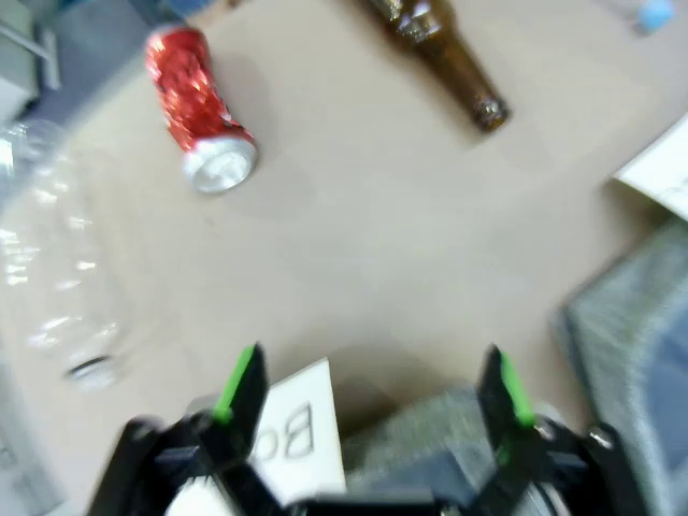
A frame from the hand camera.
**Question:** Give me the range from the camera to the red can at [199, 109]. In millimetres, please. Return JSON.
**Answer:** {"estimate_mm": 237}

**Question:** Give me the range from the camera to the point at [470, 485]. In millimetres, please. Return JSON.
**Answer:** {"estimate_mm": 231}

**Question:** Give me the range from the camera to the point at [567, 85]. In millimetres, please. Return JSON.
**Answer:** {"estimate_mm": 238}

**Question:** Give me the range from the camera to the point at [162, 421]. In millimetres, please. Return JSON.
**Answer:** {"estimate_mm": 277}

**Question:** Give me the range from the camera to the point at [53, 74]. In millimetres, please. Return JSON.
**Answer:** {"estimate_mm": 1216}

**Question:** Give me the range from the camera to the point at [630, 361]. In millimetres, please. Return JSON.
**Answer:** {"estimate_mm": 137}

